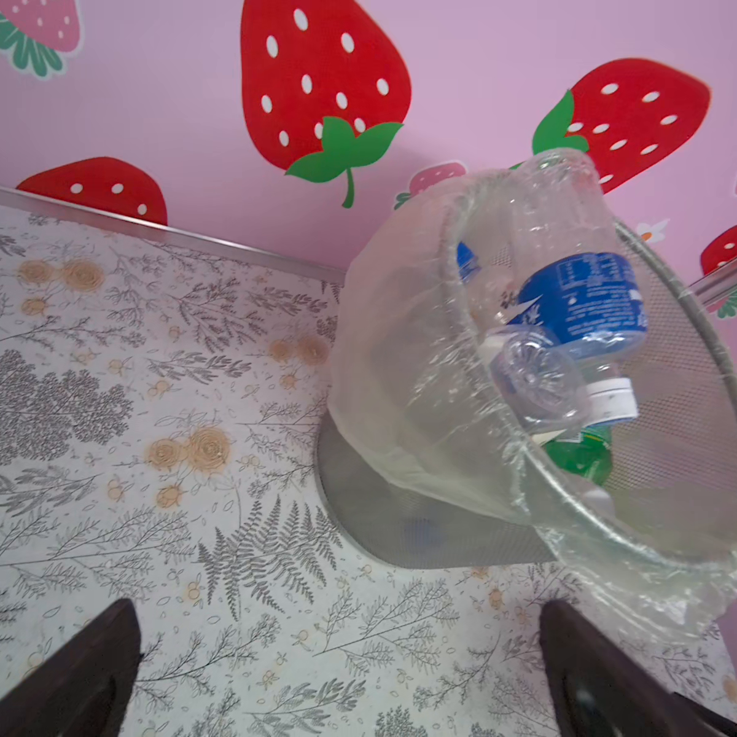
### How far left or right of the fingertips is the green bottle? Roughly is fine.
Right by 19 centimetres

### Report fingertip-to-blue label at (583,293) range. Roughly is fine.
22 centimetres

### How far is it, along the gripper's heading, from the fingertips to the green bottle? Roughly is fine.
20 centimetres

